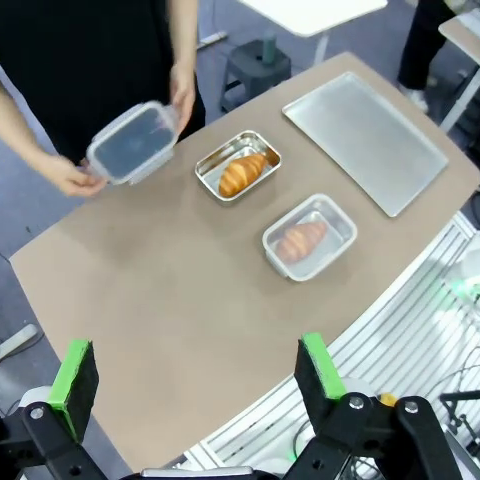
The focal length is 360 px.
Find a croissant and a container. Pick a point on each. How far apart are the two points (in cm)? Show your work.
Croissant: pixel (244, 170), depth ~ 80.6 cm
Container: pixel (318, 209), depth ~ 78.7 cm
Gap across the image ~ 18.9 cm
Depth gap = 80.6 - 78.7 = 1.9 cm
Straight-line distance = sqrt(gap across the image**2 + depth gap**2) = sqrt(18.9**2 + 1.9**2) = 19.0 cm
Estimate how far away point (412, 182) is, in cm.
82.3
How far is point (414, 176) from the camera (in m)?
0.829
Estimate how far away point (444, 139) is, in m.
0.872
